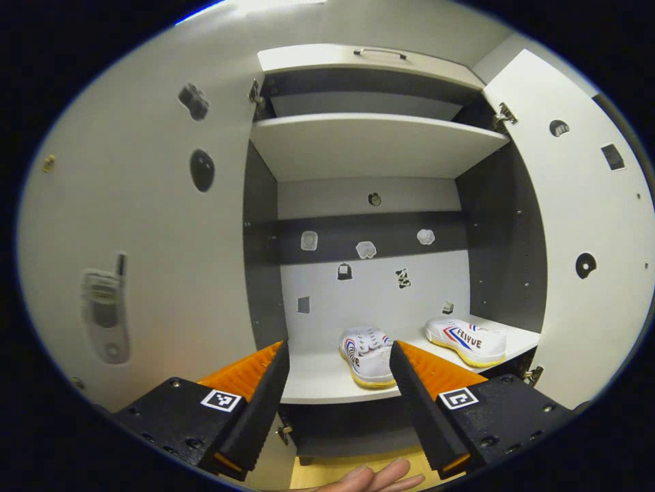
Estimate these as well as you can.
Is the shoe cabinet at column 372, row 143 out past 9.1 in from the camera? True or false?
true
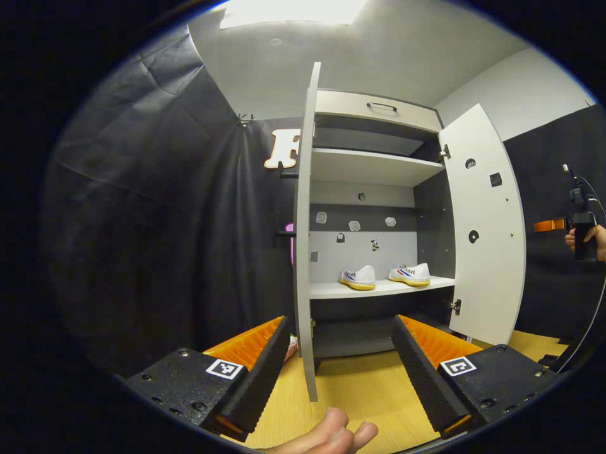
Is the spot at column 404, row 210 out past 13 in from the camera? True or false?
true
